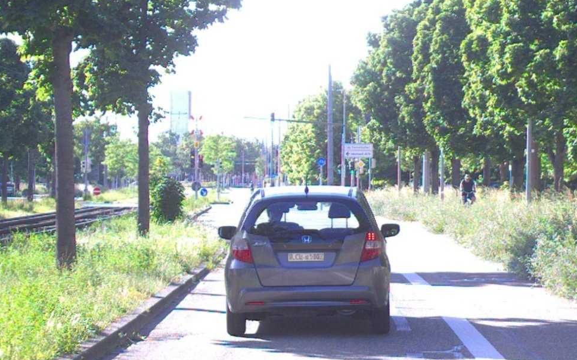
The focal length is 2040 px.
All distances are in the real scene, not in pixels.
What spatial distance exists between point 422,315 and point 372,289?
4.69m

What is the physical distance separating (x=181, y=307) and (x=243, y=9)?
56.8ft

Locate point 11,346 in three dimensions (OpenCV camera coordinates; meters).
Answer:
(-2.03, 1.21, 15.07)

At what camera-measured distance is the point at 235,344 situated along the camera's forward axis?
65.0 feet

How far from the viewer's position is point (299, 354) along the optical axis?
18.7 metres

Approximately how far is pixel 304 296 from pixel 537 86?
112ft

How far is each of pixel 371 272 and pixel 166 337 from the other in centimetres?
246

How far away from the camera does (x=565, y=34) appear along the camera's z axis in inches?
1984

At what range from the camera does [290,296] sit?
1962cm

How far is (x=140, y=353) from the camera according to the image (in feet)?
62.2

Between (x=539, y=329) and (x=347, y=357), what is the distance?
402cm

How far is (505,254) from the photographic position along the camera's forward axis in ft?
130

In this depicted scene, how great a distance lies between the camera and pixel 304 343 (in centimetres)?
1974

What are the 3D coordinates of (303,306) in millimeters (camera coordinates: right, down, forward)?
(147, 1211, 19624)

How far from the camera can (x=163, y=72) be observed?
3852cm

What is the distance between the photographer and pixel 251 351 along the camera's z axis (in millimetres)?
18959

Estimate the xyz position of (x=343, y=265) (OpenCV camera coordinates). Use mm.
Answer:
(525, 822, 19672)
